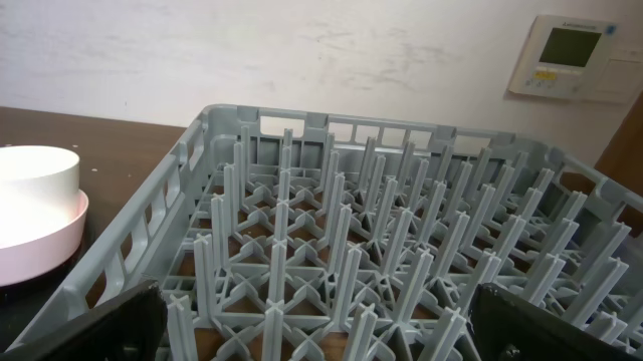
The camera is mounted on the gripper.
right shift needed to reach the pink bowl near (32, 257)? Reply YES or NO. NO
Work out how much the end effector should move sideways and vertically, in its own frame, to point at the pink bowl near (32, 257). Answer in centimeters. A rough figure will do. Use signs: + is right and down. [-23, 9]
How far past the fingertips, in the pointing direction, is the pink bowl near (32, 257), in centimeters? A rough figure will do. 14
